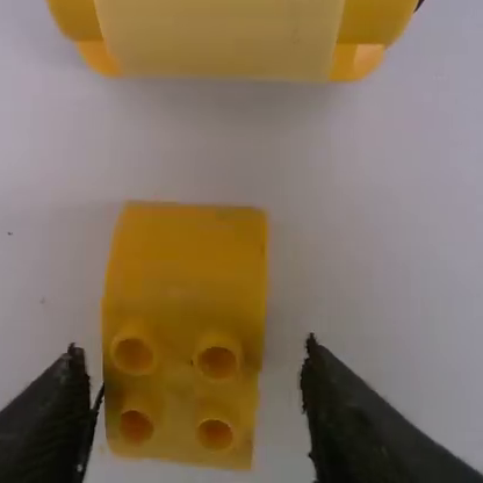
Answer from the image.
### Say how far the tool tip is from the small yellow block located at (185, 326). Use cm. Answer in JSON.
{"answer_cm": 1.8}

